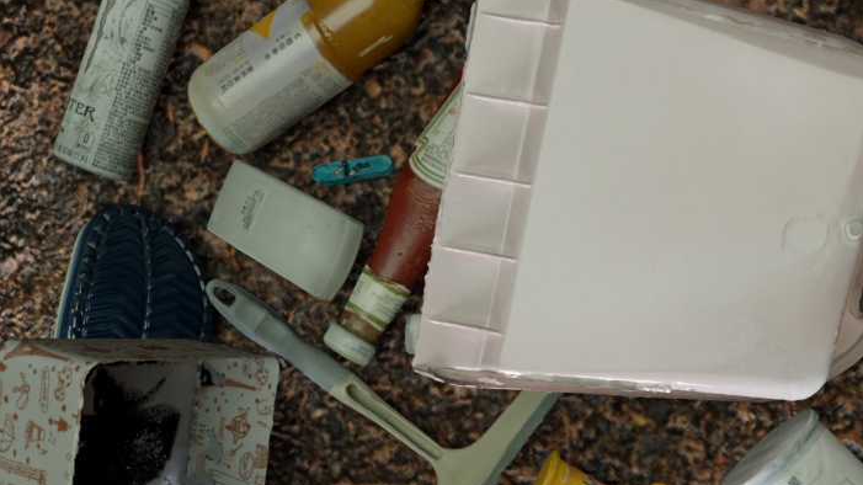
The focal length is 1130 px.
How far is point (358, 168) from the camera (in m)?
0.758
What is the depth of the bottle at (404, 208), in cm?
71.9
